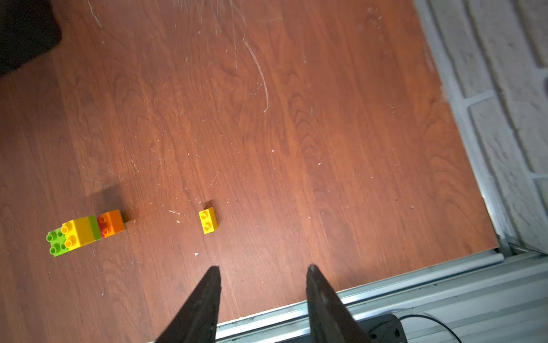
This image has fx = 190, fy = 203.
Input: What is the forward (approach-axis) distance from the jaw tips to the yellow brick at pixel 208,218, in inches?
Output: 6 inches.
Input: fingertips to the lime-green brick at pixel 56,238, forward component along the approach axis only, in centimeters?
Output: 12 centimeters.
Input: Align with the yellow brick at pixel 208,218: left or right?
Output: Left.
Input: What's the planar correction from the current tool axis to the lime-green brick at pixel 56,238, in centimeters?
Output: Left: 28 centimeters, then down: 10 centimeters.
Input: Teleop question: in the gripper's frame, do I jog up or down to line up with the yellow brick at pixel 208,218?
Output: Down.
